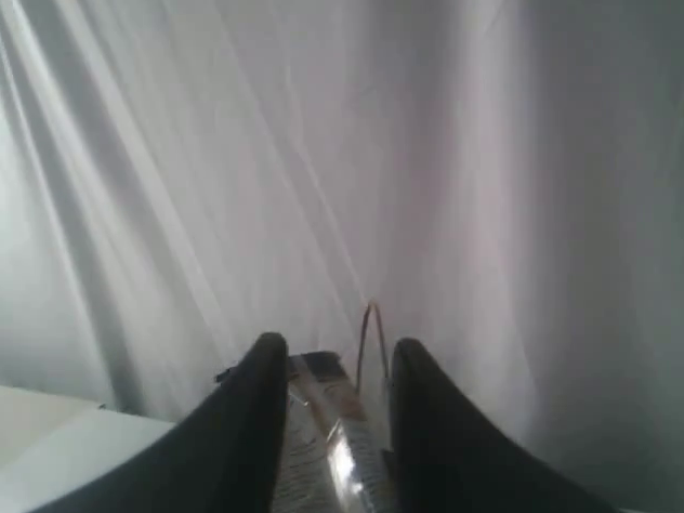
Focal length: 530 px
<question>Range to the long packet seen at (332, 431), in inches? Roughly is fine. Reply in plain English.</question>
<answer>The long packet seen at (332, 431) sits 13 in from the camera.</answer>
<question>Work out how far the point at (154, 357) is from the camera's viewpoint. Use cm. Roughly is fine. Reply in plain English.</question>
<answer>Along the camera's viewing axis, the point at (154, 357) is 111 cm out.</answer>
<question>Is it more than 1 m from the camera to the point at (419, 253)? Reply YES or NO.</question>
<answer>NO</answer>
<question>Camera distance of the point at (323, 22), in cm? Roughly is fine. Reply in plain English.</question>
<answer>The range from the camera to the point at (323, 22) is 57 cm.</answer>
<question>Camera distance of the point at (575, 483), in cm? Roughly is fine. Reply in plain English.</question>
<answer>Measured from the camera, the point at (575, 483) is 64 cm away.</answer>
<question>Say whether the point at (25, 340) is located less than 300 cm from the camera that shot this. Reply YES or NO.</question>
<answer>YES</answer>
